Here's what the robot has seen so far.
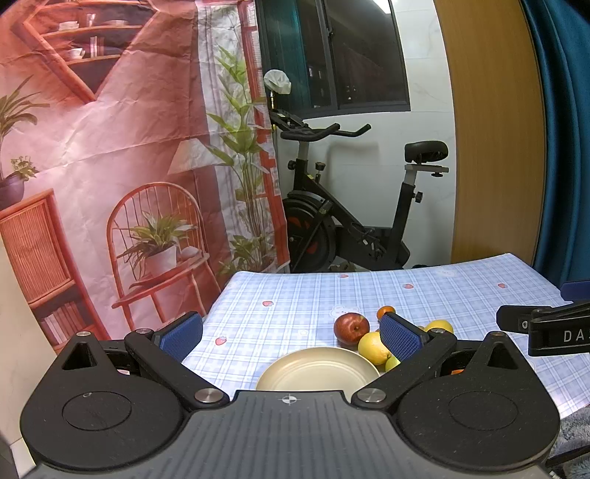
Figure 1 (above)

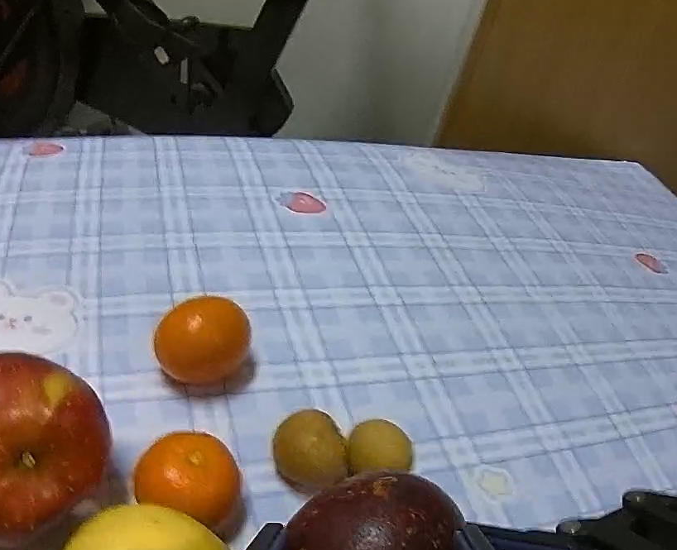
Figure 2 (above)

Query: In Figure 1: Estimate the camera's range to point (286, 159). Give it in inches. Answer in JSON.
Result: {"result_in": 69.7}
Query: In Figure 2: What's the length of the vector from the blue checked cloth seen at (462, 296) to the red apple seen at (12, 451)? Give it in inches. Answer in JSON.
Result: {"result_in": 9.9}
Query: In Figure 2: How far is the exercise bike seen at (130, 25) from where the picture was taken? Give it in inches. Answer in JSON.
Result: {"result_in": 31.5}
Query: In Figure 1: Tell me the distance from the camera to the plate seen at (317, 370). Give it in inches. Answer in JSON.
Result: {"result_in": 17.3}
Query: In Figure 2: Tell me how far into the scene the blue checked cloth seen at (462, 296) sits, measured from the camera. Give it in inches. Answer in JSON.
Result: {"result_in": 13.5}
